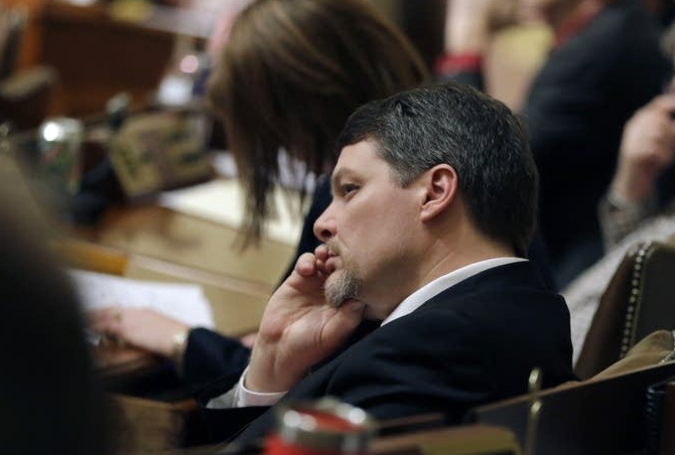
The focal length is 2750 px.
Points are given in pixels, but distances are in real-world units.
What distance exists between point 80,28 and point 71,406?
31.4 ft

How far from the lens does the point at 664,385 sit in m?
3.25

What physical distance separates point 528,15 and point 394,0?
431 cm

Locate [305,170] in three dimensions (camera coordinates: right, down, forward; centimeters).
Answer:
(-5, -10, 477)

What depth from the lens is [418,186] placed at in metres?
3.40

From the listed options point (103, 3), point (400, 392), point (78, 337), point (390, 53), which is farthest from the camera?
point (103, 3)

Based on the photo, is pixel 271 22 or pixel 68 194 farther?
pixel 68 194

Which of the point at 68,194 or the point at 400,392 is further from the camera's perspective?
the point at 68,194

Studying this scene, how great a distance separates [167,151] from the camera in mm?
6891

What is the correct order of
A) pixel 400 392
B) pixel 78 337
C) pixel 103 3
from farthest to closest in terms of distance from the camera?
pixel 103 3
pixel 400 392
pixel 78 337

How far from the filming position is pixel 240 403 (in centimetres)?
382

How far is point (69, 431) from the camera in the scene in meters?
1.62

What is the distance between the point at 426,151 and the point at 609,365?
0.79m

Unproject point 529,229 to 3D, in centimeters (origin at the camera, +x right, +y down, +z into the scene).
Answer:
(25, 0, 353)

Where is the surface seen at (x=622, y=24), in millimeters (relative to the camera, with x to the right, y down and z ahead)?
(728, -519, 7032)

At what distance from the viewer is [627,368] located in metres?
3.47

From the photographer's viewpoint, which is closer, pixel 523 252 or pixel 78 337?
pixel 78 337

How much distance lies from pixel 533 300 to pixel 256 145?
5.50ft

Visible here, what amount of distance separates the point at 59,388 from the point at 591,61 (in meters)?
5.39

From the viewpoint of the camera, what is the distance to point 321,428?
1984mm

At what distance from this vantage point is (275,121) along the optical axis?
4.75m

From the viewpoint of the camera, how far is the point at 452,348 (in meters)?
2.96

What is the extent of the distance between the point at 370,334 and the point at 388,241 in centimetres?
21
